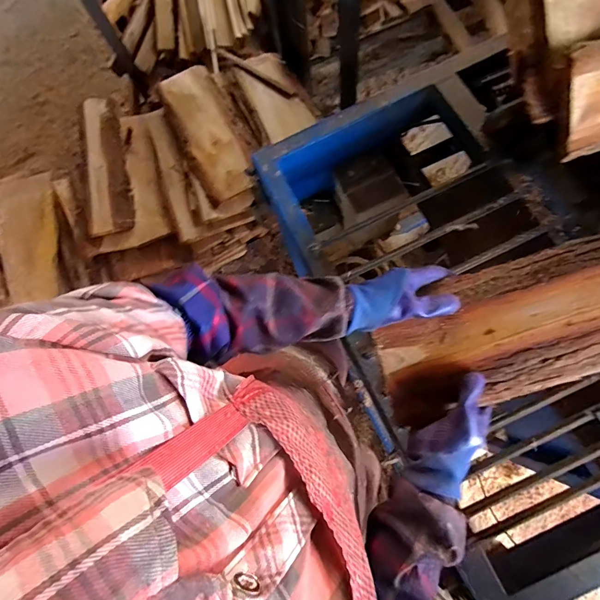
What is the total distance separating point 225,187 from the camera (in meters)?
1.024

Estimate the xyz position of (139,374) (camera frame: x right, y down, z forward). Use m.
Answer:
(-0.091, 0.042, 0.200)

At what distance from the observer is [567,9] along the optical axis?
1.469 feet

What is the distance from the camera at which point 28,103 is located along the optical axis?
2.047 meters

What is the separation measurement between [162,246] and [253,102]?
1.817ft

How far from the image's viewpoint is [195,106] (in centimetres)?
113.1

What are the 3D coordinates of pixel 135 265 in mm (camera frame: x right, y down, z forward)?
(-522, -109, 1124)

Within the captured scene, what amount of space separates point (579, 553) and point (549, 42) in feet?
2.304

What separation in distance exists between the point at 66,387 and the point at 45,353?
0.020 meters

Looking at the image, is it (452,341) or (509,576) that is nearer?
(452,341)

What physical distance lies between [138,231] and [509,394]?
105.9 cm

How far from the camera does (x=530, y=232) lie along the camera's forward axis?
605mm

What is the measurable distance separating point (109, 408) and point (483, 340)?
426 mm

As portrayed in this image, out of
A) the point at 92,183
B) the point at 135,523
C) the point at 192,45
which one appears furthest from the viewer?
the point at 192,45

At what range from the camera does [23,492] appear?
146 millimetres

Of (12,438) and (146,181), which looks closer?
(12,438)

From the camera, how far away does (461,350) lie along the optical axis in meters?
0.451

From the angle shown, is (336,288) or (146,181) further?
(146,181)

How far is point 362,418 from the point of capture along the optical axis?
1.328 metres

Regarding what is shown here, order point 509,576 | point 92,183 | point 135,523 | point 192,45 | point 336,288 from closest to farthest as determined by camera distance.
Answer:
point 135,523, point 336,288, point 509,576, point 92,183, point 192,45

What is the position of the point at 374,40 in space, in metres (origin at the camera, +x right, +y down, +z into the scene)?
(0.388, -1.352, 1.846)

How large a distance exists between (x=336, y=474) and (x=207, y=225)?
874 mm

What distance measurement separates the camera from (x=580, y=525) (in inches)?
22.09
